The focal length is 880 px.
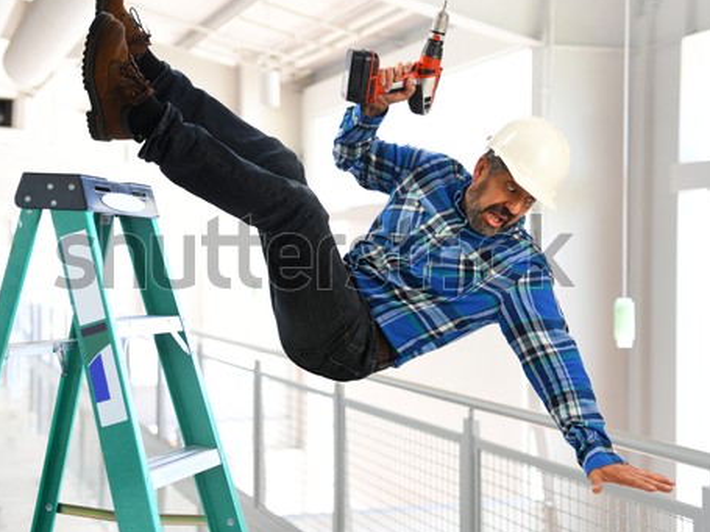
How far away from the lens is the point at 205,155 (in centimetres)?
155

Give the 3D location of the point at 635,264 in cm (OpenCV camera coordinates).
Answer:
(169, -1, 538)

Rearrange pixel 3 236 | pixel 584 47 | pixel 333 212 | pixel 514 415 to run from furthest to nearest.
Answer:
1. pixel 3 236
2. pixel 333 212
3. pixel 584 47
4. pixel 514 415

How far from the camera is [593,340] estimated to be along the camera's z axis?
542 centimetres

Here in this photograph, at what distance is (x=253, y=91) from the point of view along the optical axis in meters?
9.91

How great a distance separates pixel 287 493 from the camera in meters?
8.68

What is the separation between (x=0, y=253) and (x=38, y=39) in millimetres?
13683

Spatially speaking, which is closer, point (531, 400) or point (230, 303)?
point (531, 400)

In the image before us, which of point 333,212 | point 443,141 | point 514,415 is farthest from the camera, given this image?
point 333,212

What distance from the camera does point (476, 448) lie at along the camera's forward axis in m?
2.80

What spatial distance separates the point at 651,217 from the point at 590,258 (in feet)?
1.39

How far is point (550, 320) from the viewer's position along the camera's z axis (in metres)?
1.89

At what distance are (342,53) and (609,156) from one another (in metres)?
4.41

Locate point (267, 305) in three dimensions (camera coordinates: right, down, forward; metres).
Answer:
(-1.16, 0.52, 11.58)

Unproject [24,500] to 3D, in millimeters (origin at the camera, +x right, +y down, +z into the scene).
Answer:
(-1660, 1175, 4341)

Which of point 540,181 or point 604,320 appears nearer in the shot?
point 540,181

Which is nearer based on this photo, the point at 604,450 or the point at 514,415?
the point at 604,450

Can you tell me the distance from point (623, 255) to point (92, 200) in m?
3.76

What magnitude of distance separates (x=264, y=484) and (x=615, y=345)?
93.8 inches

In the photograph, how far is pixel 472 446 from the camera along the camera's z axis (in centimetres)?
281

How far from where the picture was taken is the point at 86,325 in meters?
1.80

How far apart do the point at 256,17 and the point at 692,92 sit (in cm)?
455

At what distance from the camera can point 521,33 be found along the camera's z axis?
482 cm
